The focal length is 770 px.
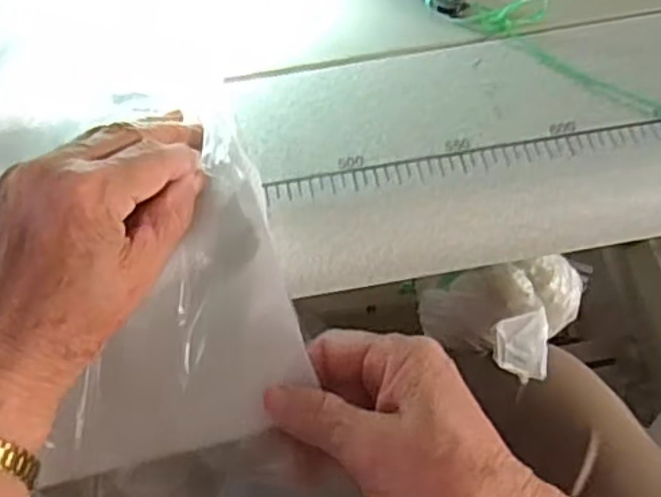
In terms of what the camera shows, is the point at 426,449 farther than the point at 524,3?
No

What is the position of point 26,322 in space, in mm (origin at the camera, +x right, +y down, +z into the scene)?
(-114, 28, 283)

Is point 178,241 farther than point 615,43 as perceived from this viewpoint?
No

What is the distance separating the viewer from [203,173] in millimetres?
336

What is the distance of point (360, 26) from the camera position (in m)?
0.398

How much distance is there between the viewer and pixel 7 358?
28.2 centimetres

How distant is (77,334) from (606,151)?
9.58 inches

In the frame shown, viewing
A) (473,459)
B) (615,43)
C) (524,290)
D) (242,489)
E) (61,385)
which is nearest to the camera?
(473,459)

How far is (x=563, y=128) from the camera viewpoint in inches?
14.06

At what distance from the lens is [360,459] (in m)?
0.276

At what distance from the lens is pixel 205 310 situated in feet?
1.082

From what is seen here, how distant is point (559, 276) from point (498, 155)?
7.49 inches

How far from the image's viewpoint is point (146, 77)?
37.8cm

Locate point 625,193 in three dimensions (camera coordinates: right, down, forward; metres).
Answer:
(0.133, -0.025, 0.350)

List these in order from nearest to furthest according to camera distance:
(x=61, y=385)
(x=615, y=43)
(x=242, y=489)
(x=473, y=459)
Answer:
(x=473, y=459)
(x=61, y=385)
(x=242, y=489)
(x=615, y=43)

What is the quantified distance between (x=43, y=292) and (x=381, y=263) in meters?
0.147

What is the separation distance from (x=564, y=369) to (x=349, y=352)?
27.2cm

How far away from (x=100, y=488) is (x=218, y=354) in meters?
0.077

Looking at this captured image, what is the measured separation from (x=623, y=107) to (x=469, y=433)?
18.0 centimetres

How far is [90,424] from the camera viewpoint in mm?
325

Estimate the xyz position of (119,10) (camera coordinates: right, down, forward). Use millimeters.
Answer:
(-107, -121, 387)

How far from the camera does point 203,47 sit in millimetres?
391

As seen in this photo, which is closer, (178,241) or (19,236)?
(19,236)
